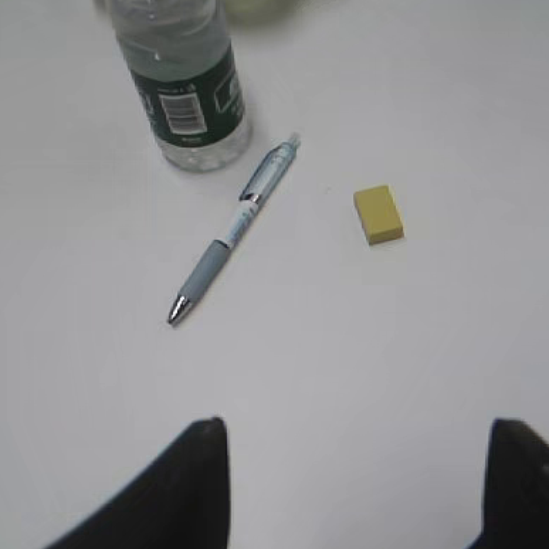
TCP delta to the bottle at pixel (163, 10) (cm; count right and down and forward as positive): [-9, -7, 28]
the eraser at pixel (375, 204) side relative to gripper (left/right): right
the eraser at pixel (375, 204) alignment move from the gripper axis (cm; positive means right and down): [2, 3]
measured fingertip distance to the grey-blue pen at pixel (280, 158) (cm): 34
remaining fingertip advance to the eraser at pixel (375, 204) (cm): 30
